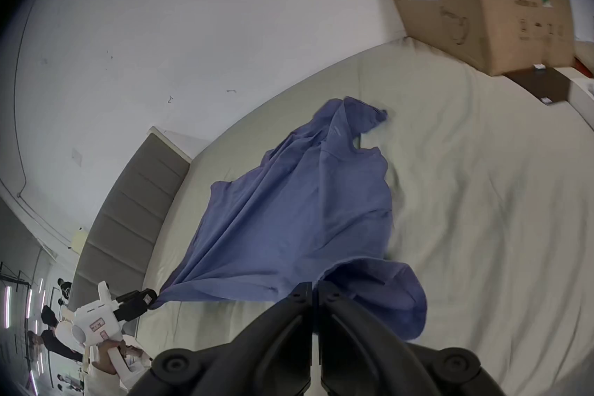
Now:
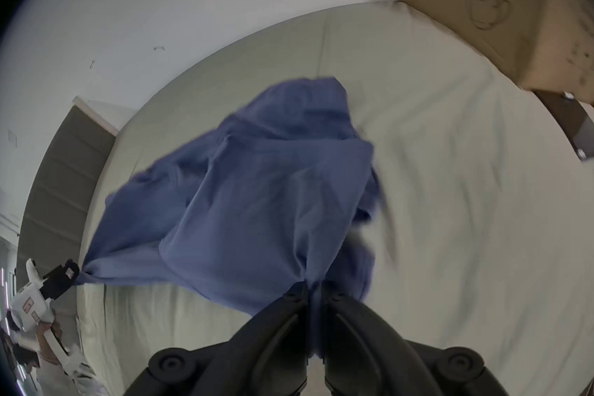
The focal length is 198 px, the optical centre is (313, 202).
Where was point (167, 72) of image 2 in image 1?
[238, 110]
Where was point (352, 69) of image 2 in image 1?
[379, 95]
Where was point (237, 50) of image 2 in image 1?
[297, 92]
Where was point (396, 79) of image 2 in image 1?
[404, 95]
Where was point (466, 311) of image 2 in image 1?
[460, 193]
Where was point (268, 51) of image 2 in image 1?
[323, 91]
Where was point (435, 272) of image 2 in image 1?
[434, 175]
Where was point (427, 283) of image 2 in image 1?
[430, 181]
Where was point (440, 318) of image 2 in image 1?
[443, 197]
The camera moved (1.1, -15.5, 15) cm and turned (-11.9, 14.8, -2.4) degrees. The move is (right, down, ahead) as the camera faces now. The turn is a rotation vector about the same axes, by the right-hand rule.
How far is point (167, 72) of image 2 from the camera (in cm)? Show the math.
In image 1: (238, 110)
Lens distortion: too large to triangulate
Depth ≈ 56.9 cm
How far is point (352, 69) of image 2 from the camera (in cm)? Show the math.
In image 1: (379, 95)
Lens distortion: too large to triangulate
Depth ≈ 26.9 cm
